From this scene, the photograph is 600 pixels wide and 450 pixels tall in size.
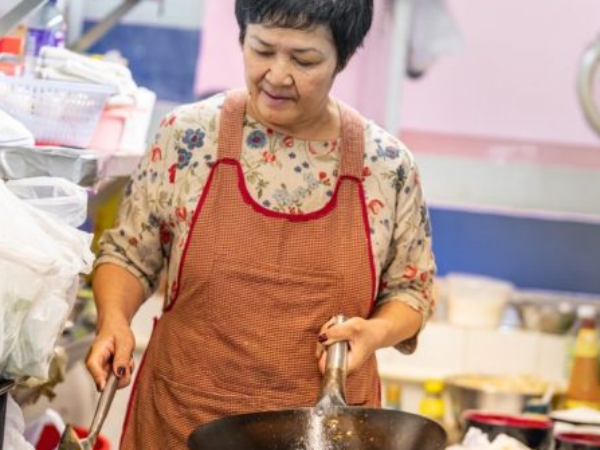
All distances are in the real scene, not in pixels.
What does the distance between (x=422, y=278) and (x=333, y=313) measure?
25cm

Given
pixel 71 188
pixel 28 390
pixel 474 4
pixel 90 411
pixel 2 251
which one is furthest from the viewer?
pixel 474 4

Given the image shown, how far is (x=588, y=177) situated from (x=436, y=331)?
1.07 metres

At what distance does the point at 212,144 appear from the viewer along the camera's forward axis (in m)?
3.08

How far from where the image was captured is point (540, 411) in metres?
4.85

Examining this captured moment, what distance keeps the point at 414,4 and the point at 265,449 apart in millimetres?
4060

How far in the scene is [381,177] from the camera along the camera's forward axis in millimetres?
3111

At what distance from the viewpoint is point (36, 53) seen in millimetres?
3830

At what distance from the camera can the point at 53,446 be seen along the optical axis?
13.4ft

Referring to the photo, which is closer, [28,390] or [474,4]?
[28,390]

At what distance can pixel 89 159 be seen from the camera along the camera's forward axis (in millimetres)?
2973

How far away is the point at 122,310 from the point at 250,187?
384 millimetres

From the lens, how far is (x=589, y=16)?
24.9 feet

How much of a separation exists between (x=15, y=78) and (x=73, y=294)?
809mm

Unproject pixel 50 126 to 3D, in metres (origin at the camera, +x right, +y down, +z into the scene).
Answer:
(-0.59, -0.23, 3.29)

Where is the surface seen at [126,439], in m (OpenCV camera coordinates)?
(-0.38, 0.47, 3.09)

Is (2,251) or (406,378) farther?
(406,378)

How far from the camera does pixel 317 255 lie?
9.87 feet

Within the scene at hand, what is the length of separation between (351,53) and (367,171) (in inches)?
10.6

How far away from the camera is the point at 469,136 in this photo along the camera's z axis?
721 cm

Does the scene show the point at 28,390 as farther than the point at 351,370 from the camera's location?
Yes

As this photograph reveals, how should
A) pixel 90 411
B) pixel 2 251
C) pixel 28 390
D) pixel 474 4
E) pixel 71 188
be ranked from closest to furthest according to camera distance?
pixel 2 251
pixel 71 188
pixel 28 390
pixel 90 411
pixel 474 4

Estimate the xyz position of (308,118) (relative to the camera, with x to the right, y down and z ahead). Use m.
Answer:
(0.02, -0.23, 3.07)
